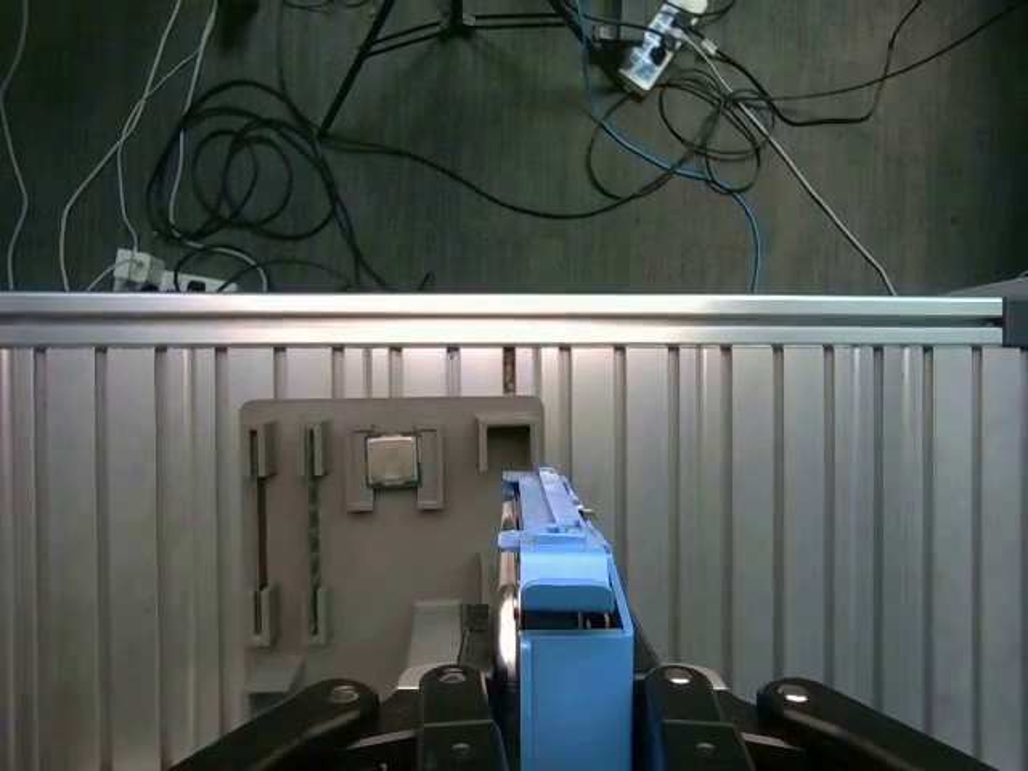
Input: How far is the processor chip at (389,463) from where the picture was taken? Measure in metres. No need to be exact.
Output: Maybe 0.43 metres.
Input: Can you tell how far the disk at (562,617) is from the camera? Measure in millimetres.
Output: That's 120 millimetres.
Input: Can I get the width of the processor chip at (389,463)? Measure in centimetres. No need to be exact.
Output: The processor chip at (389,463): about 3 centimetres.
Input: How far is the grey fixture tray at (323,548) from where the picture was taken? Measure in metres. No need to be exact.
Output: 0.43 metres.
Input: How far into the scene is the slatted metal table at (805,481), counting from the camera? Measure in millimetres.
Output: 472 millimetres, roughly.
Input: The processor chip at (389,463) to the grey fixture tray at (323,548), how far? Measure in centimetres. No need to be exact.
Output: Around 7 centimetres, point to point.
